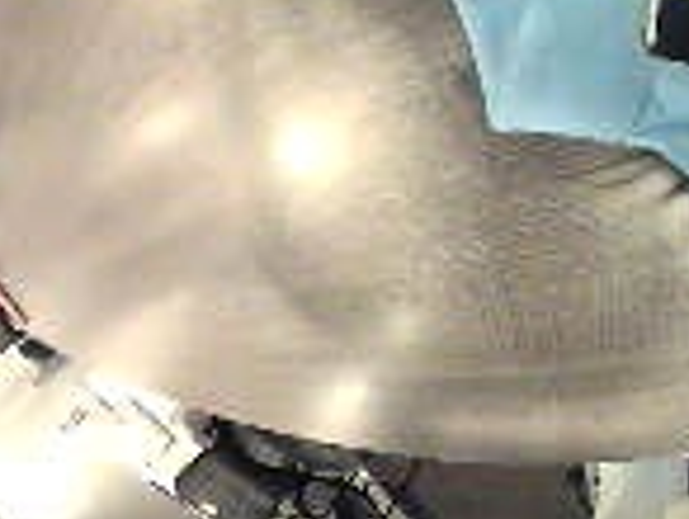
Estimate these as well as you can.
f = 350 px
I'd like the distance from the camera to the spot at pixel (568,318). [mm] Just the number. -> 138
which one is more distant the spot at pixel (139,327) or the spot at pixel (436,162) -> spot at pixel (139,327)
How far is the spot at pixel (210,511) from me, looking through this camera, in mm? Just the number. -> 1149
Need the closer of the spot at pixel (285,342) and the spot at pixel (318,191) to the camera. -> spot at pixel (318,191)
